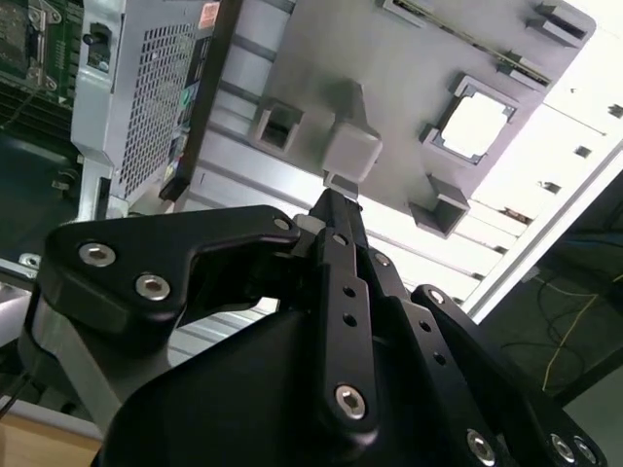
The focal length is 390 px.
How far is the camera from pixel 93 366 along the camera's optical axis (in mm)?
65

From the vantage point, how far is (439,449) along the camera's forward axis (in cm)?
6.4

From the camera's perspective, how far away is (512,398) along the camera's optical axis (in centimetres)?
8.7

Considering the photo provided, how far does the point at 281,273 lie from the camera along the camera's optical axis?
11.0cm

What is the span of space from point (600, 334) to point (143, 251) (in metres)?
1.94

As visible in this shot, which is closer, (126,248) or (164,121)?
(126,248)

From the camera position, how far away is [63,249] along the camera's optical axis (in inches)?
2.69

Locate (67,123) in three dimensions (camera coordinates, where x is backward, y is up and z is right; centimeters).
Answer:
(-34.3, 9.8, -21.8)

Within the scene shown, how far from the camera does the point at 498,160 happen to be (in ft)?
1.17

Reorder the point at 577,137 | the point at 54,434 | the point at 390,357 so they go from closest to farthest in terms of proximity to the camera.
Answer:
1. the point at 390,357
2. the point at 577,137
3. the point at 54,434

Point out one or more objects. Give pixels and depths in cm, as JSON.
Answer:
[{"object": "cpu", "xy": [477, 125], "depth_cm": 32.1}]

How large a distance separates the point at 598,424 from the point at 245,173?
1999mm

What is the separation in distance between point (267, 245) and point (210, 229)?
0.02 meters

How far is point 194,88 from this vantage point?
31.2 cm

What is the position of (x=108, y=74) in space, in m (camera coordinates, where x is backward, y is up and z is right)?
(-0.176, 0.072, -0.093)

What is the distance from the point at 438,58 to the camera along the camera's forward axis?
0.31 meters

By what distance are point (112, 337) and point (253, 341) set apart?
0.083 feet

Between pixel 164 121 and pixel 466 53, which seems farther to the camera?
pixel 466 53
